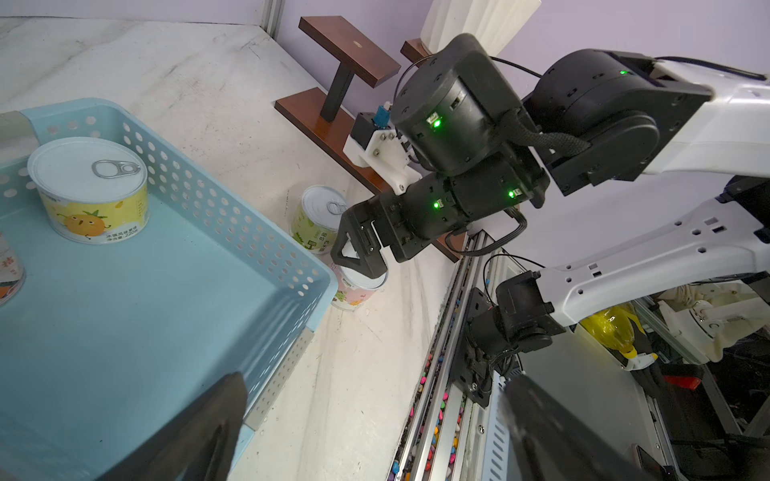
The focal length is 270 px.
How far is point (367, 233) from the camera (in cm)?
25.8
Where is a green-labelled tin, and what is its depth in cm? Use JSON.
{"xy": [319, 219], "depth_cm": 35.9}
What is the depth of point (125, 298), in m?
0.258
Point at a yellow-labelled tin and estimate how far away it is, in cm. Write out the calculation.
Position in the image: (88, 187)
Edge pixels: (85, 137), (90, 243)
Span in pixels = √((90 − 85)² + (243 − 137)²) = 106 px
True span ≈ 9.5 cm
Distance = focal length × true span ÷ span in pixels = 270 × 9.5 ÷ 106 = 24.2 cm
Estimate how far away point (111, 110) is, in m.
0.268
